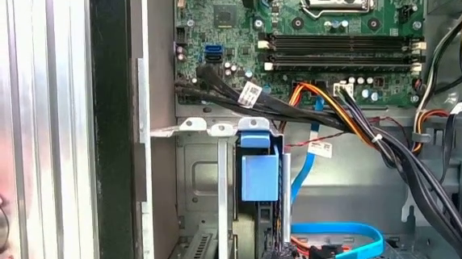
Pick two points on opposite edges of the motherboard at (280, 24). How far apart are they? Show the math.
Real size: about 24.2 cm
Opposite edges: (175, 24), (422, 24)
Apparent size = 422 - 175 = 247 px
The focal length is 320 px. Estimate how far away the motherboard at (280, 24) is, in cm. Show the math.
Distance from the camera = focal length * real size / apparent size = 320 * 24.2 / 247 = 31.4 cm
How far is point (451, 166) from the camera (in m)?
0.33
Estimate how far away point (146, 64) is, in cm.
16.7
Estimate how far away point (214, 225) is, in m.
0.34
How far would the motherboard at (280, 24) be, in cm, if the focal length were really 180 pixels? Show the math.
Distance from the camera = focal length * real size / apparent size = 180 * 24.2 / 247 = 17.6 cm
